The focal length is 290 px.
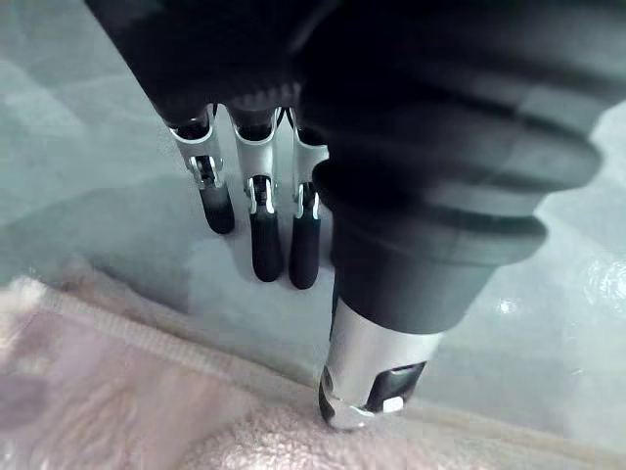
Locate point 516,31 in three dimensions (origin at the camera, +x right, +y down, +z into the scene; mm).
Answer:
(27, -29, 41)

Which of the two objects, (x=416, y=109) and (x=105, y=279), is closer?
(x=416, y=109)

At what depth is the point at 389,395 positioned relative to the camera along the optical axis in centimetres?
8.0

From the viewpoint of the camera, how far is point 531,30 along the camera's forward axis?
1.61 inches

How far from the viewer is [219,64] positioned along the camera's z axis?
0.220 feet

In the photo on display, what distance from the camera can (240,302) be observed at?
128mm

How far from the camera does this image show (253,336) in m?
0.123

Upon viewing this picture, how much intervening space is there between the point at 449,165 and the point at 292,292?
0.306 ft

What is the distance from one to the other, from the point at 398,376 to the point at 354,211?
0.152 ft

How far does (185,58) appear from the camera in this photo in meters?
0.067

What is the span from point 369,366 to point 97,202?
144mm

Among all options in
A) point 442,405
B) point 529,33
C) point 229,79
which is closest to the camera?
point 529,33

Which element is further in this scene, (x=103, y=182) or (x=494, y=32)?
(x=103, y=182)

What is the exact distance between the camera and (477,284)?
65mm

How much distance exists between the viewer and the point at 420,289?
0.063 m

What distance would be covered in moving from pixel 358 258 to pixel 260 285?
7.5 cm

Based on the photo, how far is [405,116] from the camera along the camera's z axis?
50 mm

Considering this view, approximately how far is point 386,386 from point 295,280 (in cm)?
7.1

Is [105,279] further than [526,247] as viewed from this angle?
Yes

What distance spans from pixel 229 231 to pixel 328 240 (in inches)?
1.99

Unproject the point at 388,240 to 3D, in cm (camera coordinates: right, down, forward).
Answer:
(1.4, -0.1, 5.9)

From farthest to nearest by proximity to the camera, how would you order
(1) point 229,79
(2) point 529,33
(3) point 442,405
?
1. (3) point 442,405
2. (1) point 229,79
3. (2) point 529,33

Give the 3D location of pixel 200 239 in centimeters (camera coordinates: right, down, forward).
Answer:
(-5.6, -0.2, 13.8)
